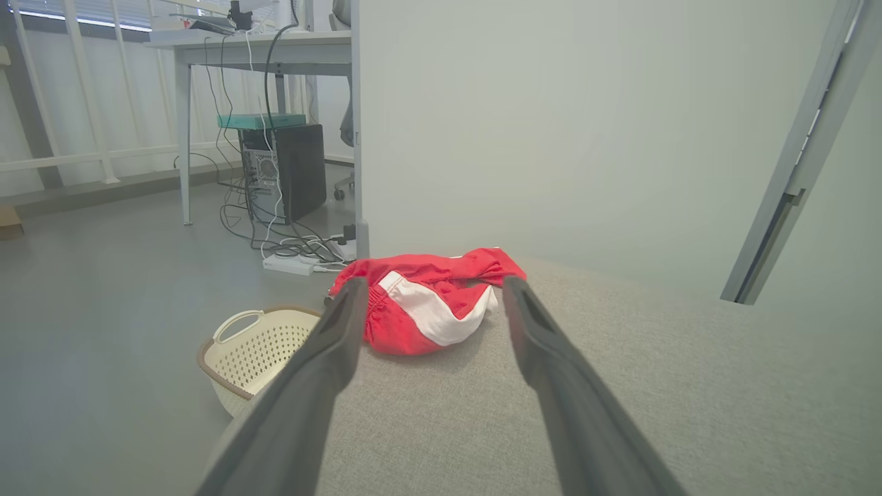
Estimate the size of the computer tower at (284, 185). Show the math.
Actual size ≈ 44.4 cm
Edge pixels: (280, 128), (287, 223)
Size in the image = √((287 - 280)² + (223 - 128)²) = 95 px
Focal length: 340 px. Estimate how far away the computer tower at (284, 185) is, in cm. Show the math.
Distance from the camera = focal length × actual size / size in the image = 340 × 44.4 / 95 = 158.9 cm
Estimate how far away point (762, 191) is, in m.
0.64
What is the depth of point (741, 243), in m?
0.69
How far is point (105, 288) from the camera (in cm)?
110.8
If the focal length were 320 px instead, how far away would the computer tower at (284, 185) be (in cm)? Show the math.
Distance from the camera = focal length × actual size / size in the image = 320 × 44.4 / 95 = 149.6 cm
